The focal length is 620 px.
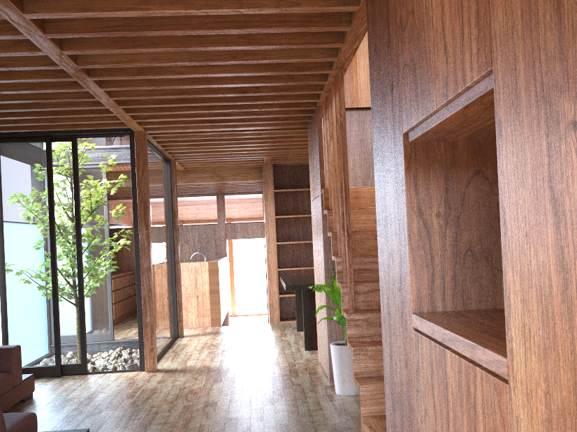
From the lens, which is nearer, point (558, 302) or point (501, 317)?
point (558, 302)

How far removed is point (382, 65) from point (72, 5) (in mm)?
1484

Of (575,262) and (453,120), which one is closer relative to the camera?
(575,262)

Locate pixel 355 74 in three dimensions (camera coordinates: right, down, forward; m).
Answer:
(0.87, -1.86, 8.16)

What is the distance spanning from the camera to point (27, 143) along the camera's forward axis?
5.93 metres

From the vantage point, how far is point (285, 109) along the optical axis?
524 centimetres

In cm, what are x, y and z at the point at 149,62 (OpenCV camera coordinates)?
(-84, -92, 377)

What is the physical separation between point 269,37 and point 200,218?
8090 mm

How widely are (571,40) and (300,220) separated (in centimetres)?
829

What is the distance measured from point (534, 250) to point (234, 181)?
8.27m

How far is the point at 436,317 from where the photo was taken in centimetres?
205

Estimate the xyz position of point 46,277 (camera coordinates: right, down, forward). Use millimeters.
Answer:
(-2288, 582, 5884)

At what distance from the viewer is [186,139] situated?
651cm

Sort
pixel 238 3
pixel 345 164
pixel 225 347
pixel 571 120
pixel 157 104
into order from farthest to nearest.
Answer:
1. pixel 225 347
2. pixel 157 104
3. pixel 345 164
4. pixel 238 3
5. pixel 571 120

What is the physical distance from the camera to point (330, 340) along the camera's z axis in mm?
5099

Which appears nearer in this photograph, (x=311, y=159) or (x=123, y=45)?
(x=123, y=45)

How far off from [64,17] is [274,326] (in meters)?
6.19

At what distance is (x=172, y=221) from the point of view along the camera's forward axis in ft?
26.1

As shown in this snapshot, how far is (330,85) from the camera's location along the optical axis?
14.6ft

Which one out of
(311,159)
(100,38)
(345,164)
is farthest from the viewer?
(311,159)

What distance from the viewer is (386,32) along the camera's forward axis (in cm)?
241

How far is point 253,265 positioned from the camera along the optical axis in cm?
1356

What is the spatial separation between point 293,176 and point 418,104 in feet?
24.1
